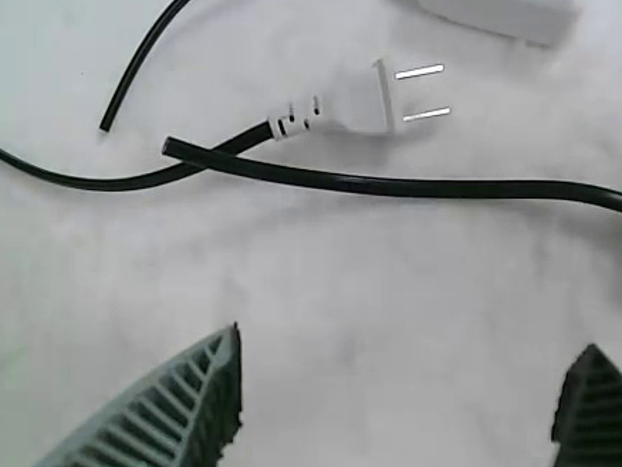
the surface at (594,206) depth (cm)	17
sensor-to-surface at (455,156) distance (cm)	18
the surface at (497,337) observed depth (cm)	16
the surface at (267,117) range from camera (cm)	18
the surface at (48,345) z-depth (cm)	17
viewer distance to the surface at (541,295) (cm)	16
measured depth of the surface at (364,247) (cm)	17
